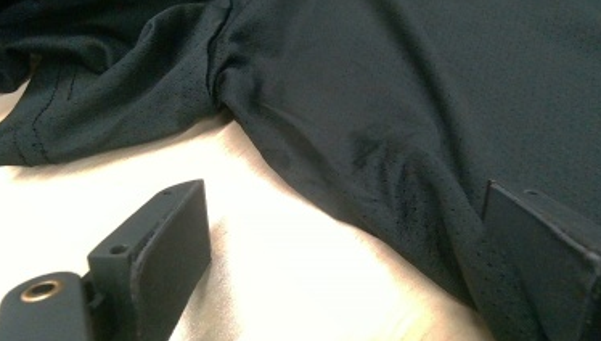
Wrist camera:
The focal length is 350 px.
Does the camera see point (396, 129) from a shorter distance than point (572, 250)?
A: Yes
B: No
B: No
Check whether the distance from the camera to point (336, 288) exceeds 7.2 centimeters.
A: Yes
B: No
A: Yes
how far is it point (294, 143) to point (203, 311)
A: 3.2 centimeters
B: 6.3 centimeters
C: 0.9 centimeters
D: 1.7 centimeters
B: 6.3 centimeters
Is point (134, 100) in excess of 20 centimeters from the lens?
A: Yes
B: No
B: No
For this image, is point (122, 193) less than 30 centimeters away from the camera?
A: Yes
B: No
A: Yes
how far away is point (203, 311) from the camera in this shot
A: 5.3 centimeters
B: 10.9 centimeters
B: 10.9 centimeters
